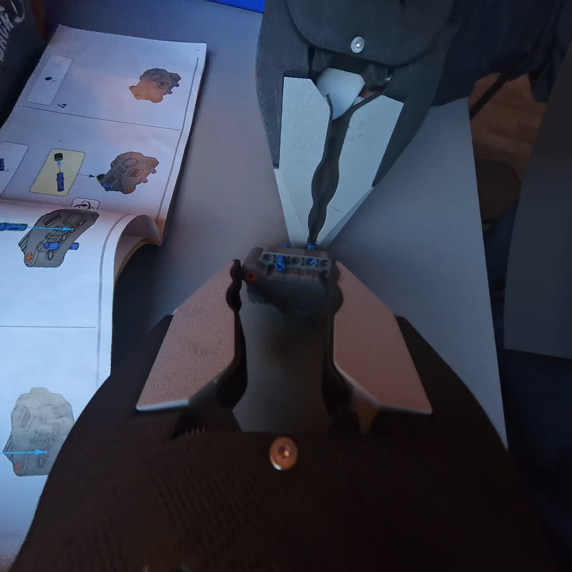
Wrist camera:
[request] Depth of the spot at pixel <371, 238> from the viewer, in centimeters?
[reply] 18.9 centimeters
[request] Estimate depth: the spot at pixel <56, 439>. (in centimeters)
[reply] 11.1 centimeters
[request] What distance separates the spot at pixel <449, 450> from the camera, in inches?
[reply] 2.1 inches
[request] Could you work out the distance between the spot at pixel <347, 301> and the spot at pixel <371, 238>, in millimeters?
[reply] 108 millimeters
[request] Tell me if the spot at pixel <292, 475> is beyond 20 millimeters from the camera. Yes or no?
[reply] yes
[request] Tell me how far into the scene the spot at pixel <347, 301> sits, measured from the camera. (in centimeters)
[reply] 9.9 centimeters
